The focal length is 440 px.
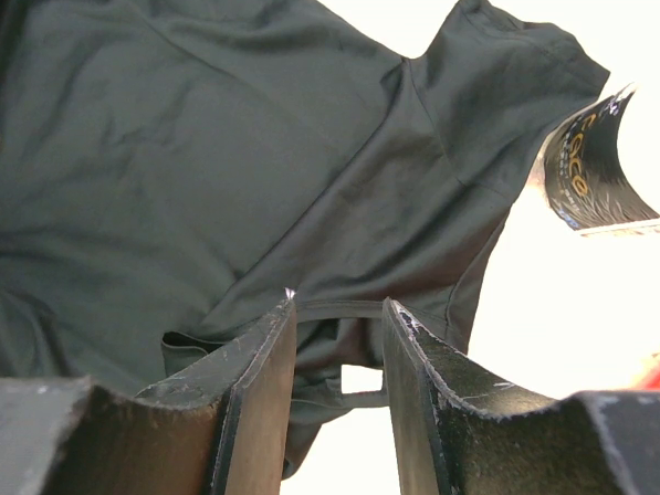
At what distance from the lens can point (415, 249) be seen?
317mm

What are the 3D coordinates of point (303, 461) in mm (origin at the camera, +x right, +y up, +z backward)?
(-21, -169, -338)

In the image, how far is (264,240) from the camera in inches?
13.28

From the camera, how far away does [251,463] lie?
3.05 inches

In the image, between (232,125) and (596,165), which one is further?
(232,125)

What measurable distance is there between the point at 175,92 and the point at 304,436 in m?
0.283

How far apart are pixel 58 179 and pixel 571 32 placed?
41.6 centimetres

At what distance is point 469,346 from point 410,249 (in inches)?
3.61

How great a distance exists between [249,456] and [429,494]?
3.2 centimetres

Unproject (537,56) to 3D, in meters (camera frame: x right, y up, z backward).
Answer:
(0.155, 0.142, -0.319)

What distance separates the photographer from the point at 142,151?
0.340 meters

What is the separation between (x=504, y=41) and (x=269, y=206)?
214mm

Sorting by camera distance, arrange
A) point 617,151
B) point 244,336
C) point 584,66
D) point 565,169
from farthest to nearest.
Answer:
point 584,66
point 565,169
point 617,151
point 244,336

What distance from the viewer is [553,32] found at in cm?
32.1

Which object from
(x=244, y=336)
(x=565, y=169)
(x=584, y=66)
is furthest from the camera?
(x=584, y=66)

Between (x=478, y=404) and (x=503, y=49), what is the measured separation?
32.3cm

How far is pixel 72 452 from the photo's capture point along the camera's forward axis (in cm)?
3.3

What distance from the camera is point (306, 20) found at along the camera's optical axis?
0.332 m

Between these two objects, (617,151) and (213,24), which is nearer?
(617,151)

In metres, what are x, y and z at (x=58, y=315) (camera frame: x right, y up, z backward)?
(-0.212, -0.053, -0.341)

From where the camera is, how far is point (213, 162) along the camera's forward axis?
1.112ft

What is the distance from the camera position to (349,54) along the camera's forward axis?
334 millimetres

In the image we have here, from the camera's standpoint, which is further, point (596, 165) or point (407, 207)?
point (407, 207)
